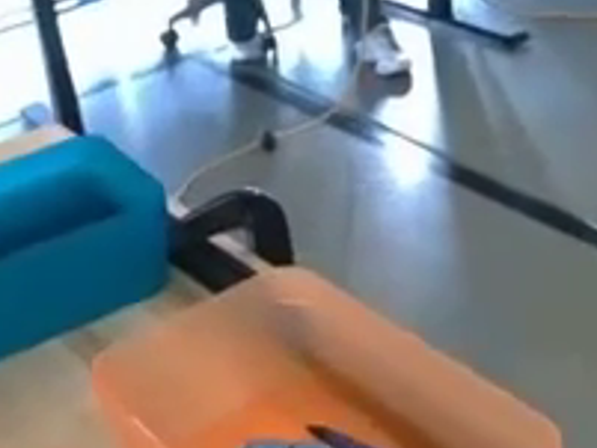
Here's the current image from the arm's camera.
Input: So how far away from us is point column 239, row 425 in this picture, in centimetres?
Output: 49.4 cm
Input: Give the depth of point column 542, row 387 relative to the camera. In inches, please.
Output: 71.3 in
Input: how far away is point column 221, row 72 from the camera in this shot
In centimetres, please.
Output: 331.8 cm
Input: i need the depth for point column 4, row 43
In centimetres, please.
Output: 364.7 cm
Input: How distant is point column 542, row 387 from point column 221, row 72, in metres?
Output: 1.856 m
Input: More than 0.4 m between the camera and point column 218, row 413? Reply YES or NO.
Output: YES
